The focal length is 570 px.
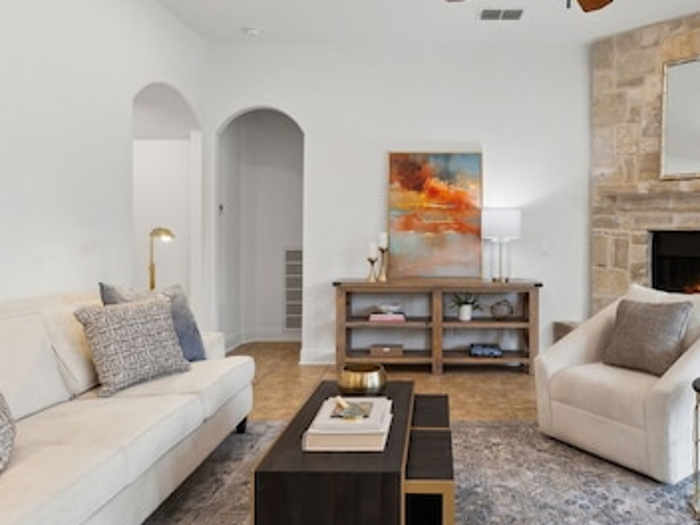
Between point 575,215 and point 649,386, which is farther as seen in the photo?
point 575,215

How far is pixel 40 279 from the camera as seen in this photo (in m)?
3.24

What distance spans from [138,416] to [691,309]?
8.68 feet

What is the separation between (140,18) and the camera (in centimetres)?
408

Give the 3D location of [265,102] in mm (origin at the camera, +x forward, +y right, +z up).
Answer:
(5213, -714, 1430)

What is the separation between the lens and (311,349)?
17.1ft

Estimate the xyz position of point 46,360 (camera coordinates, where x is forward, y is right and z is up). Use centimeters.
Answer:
(267, -125, -41)

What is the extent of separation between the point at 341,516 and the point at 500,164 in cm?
382

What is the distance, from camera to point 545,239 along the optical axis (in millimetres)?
4905

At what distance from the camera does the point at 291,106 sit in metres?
5.18

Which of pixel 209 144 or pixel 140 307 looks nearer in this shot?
pixel 140 307

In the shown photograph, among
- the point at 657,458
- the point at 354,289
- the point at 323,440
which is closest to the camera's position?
the point at 323,440

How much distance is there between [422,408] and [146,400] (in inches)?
46.2

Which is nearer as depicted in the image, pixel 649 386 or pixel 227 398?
pixel 649 386

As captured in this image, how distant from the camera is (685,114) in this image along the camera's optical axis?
4.00 meters

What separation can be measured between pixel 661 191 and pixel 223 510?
3.68 meters

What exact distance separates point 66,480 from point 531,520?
5.38ft

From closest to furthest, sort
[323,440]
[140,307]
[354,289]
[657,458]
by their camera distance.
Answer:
[323,440] < [657,458] < [140,307] < [354,289]

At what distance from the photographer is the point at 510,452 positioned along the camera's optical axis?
2.93 metres

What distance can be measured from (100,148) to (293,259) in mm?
2881

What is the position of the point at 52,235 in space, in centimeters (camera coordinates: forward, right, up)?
(333, -154, 15)

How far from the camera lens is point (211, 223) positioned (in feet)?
17.4

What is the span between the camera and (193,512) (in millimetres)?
2532
